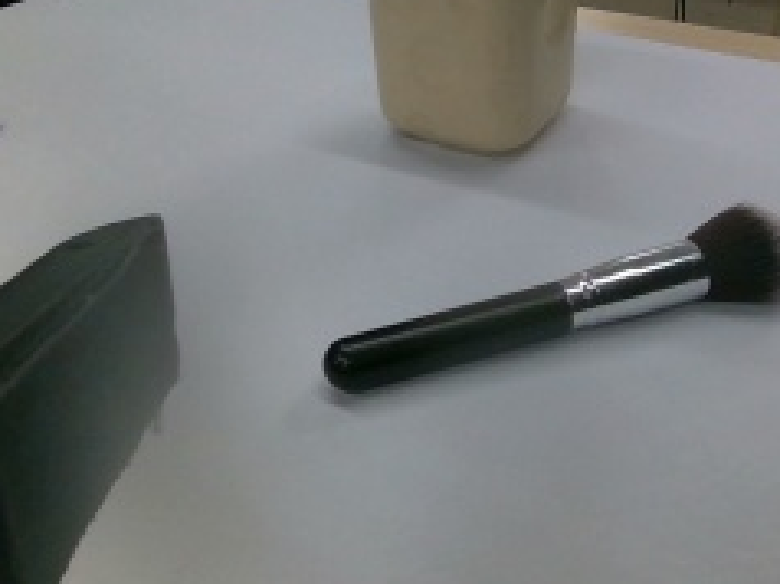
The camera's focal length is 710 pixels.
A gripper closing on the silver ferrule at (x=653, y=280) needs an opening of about 2 cm.
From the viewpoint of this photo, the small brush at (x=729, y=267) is 24 cm away.
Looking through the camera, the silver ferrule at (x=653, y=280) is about 24 cm away.
